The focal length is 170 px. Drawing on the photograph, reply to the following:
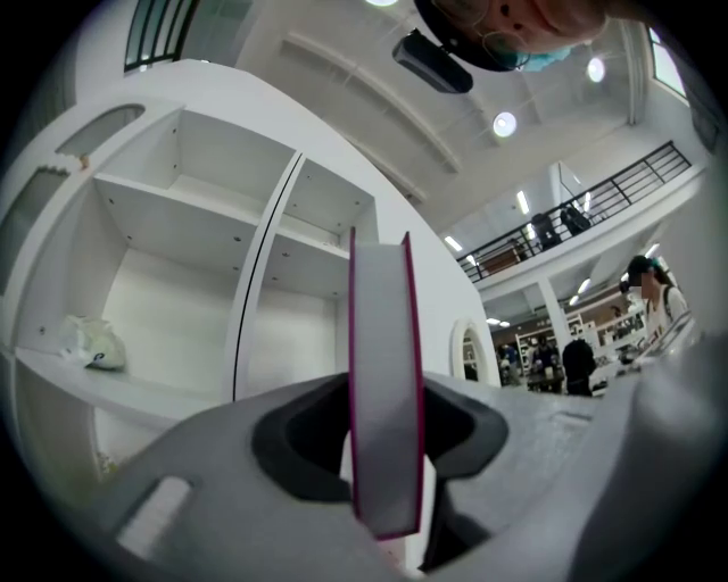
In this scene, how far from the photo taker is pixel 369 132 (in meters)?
2.764

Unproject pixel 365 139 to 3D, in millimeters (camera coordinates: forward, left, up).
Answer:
(2884, 91, 3118)

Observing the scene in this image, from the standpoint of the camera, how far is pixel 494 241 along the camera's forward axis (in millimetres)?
3443

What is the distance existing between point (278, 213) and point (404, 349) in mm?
333

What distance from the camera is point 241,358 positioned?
183mm

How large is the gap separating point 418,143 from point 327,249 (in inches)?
165.36

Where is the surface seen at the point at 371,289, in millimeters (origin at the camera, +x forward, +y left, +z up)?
(93, -1, 0)

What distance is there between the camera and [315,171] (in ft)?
1.417

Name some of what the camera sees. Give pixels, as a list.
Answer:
- white shelf (205, 262)

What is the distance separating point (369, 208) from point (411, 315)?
0.546 metres

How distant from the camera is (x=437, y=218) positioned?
12.208ft

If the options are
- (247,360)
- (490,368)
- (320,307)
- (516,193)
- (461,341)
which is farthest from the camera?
(516,193)

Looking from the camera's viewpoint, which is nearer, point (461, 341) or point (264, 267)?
point (264, 267)

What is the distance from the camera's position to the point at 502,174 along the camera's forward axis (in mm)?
2660

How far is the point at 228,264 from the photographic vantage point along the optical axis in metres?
0.340

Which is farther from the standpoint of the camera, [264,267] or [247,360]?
[264,267]

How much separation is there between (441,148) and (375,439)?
4603 mm

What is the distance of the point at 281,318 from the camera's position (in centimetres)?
44.2
